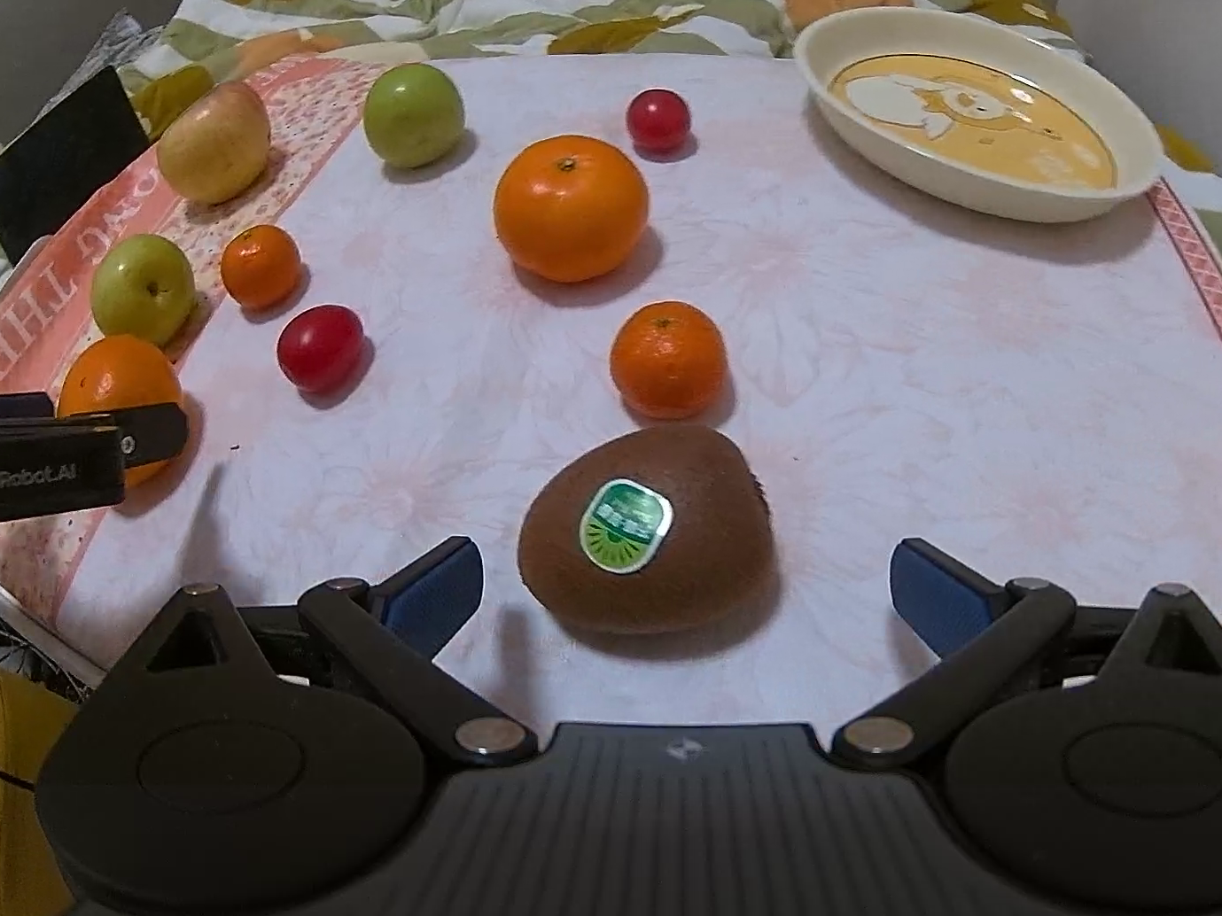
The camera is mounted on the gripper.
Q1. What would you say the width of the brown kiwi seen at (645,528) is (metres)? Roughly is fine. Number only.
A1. 0.06

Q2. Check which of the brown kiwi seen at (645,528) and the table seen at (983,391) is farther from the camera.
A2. table

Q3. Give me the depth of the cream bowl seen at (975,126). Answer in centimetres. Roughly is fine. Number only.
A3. 31

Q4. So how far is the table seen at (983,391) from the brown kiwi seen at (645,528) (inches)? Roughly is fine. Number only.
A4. 5

